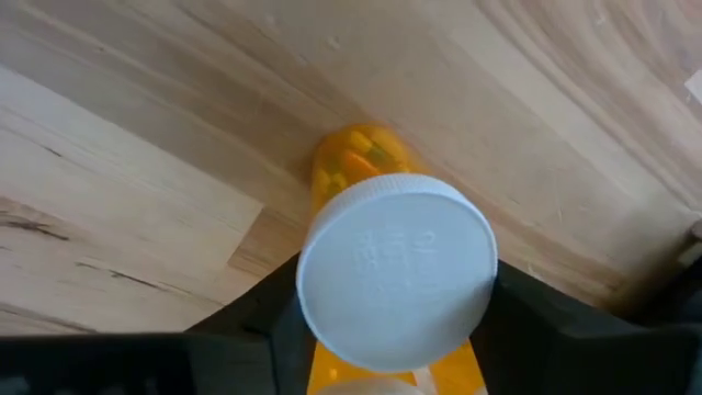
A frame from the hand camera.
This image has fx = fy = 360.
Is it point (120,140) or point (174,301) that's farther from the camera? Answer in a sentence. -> Point (174,301) is farther.
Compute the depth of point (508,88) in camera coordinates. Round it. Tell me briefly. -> 5 inches from the camera.
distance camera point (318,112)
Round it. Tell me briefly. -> Maybe 5 inches.
